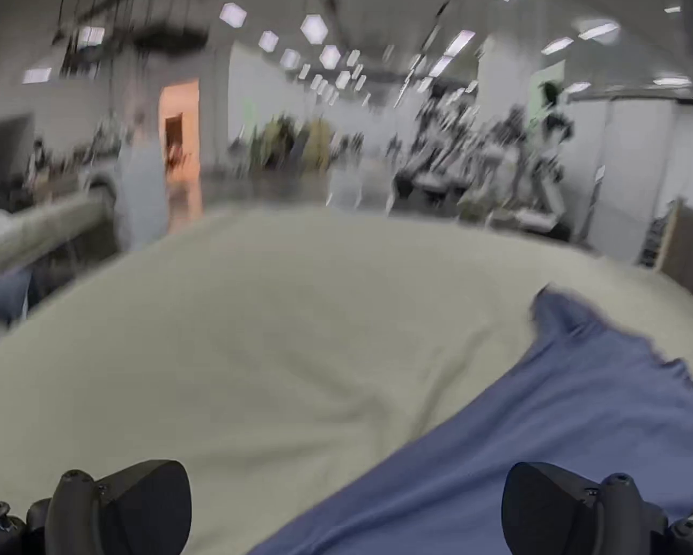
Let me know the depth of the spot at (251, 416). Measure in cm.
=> 28.2 cm
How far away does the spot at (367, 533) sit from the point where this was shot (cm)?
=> 17.6 cm
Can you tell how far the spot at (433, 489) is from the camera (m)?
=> 0.204 m
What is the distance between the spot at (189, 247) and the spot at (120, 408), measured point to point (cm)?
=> 56.1 cm
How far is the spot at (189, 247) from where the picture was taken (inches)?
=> 29.7 in
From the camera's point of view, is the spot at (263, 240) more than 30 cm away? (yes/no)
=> yes
